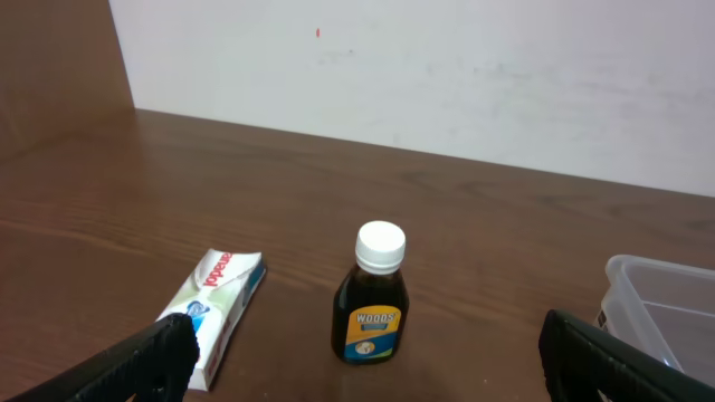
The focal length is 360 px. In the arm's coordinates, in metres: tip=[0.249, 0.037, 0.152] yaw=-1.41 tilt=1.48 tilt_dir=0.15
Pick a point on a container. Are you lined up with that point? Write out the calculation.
Container: pixel (666, 306)
Where the gripper would land if lowered straight down: below the image
Offset right in the image ≈ 0.222 m
Offset up in the image ≈ 0.110 m
Image right, in the arm's axes = (cos(yaw), sin(yaw)) = (cos(-1.41), sin(-1.41)) = (0.160, -0.987)
Image up, in the arm's axes = (-sin(yaw), cos(yaw)) = (0.987, 0.160)
Move = offset right * image right + offset up * image up = 0.222 * (0.160, -0.987) + 0.110 * (0.987, 0.160) = (0.144, -0.202) m
Goal = tip + move = (0.249, 0.037) + (0.144, -0.202) = (0.393, -0.165) m
Distance to move = sqrt(0.144^2 + (-0.202)^2) = 0.248 m
Lined up (within 0.02 m)? 0.248 >= 0.02, so no
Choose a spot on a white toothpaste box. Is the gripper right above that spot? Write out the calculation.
White toothpaste box: pixel (212, 297)
Where the gripper would land if lowered straight down: below the image
Offset right in the image ≈ -0.096 m
Offset up in the image ≈ 0.129 m
Image right, in the arm's axes = (cos(yaw), sin(yaw)) = (cos(-1.41), sin(-1.41)) = (0.160, -0.987)
Image up, in the arm's axes = (-sin(yaw), cos(yaw)) = (0.987, 0.160)
Move = offset right * image right + offset up * image up = -0.096 * (0.160, -0.987) + 0.129 * (0.987, 0.160) = (0.112, 0.115) m
Goal = tip + move = (0.249, 0.037) + (0.112, 0.115) = (0.361, 0.152) m
Distance to move = sqrt(0.112^2 + 0.115^2) = 0.161 m
Lined up (within 0.02 m)? 0.161 >= 0.02, so no
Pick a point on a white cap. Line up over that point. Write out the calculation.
White cap: pixel (381, 235)
Where the gripper would land if lowered straight down: below the image
Offset right in the image ≈ 0.020 m
Offset up in the image ≈ 0.114 m
Image right, in the arm's axes = (cos(yaw), sin(yaw)) = (cos(-1.41), sin(-1.41)) = (0.160, -0.987)
Image up, in the arm's axes = (-sin(yaw), cos(yaw)) = (0.987, 0.160)
Move = offset right * image right + offset up * image up = 0.020 * (0.160, -0.987) + 0.114 * (0.987, 0.160) = (0.116, -0.001) m
Goal = tip + move = (0.249, 0.037) + (0.116, -0.001) = (0.365, 0.036) m
Distance to move = sqrt(0.116^2 + (-0.001)^2) = 0.116 m
Lined up before moving (within 0.02 m)? 0.116 >= 0.02, so no
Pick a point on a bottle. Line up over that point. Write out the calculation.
Bottle: pixel (371, 302)
Where the gripper would land if lowered straight down: below the image
Offset right in the image ≈ 0.018 m
Offset up in the image ≈ 0.100 m
Image right, in the arm's axes = (cos(yaw), sin(yaw)) = (cos(-1.41), sin(-1.41)) = (0.160, -0.987)
Image up, in the arm's axes = (-sin(yaw), cos(yaw)) = (0.987, 0.160)
Move = offset right * image right + offset up * image up = 0.018 * (0.160, -0.987) + 0.100 * (0.987, 0.160) = (0.102, -0.002) m
Goal = tip + move = (0.249, 0.037) + (0.102, -0.002) = (0.351, 0.035) m
Distance to move = sqrt(0.102^2 + (-0.002)^2) = 0.102 m
Lined up before moving (within 0.02 m)? 0.102 >= 0.02, so no
